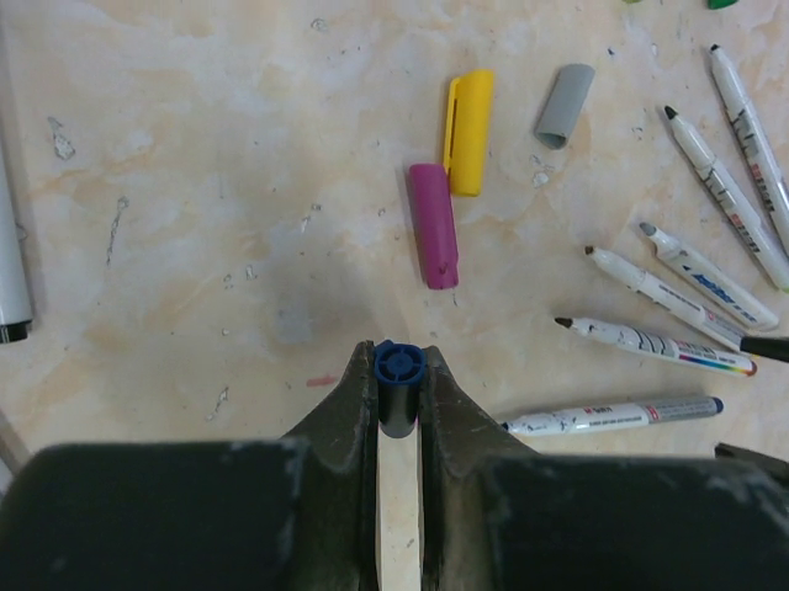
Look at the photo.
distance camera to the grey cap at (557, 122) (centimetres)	17.6
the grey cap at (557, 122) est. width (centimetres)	1.2
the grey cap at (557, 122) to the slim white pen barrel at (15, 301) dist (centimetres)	17.5
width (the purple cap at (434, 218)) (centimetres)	1.2
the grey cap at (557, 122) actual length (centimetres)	3.2
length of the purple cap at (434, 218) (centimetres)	4.1
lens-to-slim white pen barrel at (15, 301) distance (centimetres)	11.4
